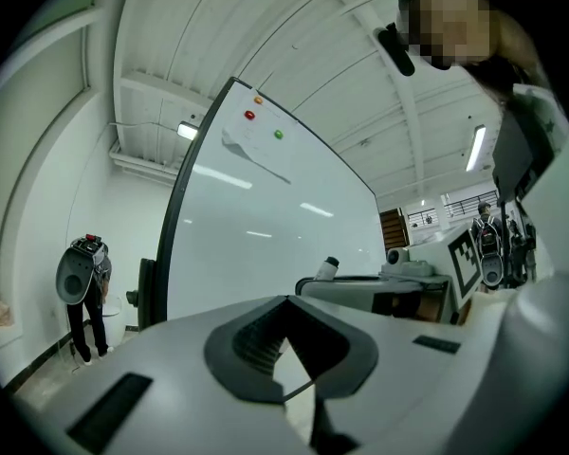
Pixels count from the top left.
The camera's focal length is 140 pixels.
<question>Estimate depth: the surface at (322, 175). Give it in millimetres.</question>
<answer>It's about 504 millimetres away.</answer>
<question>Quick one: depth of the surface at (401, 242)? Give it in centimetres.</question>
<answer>I'd estimate 384.4 centimetres.</answer>
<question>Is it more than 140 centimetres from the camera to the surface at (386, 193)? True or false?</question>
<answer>true</answer>
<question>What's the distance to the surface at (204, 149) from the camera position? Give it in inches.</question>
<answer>Around 9.1 inches.</answer>
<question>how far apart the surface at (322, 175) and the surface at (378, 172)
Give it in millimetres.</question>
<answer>About 2634 millimetres, straight-line.</answer>
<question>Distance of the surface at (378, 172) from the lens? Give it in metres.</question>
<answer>Somewhere near 2.355 metres.</answer>
